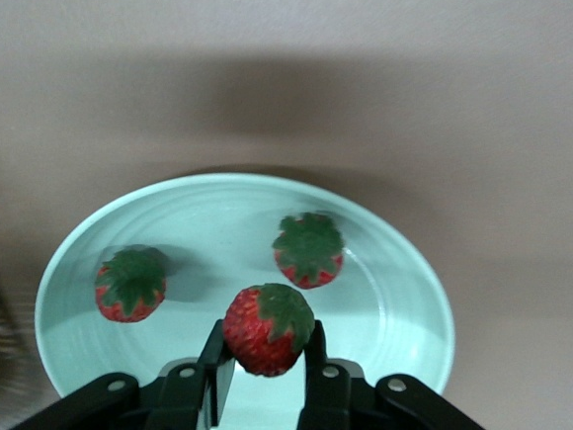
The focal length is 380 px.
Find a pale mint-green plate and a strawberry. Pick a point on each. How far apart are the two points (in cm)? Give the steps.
Pale mint-green plate: pixel (385, 316), depth ≈ 19.7 cm
Strawberry: pixel (270, 320), depth ≈ 13.5 cm
Offset across the image ≈ 5.9 cm
Depth offset = 19.7 − 13.5 = 6.2 cm
Total distance = √(offset across the image² + depth offset²) = √(5.9² + 6.2²) = 8.6 cm
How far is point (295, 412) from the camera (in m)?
0.227
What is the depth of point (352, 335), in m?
0.204
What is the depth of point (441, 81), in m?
0.154
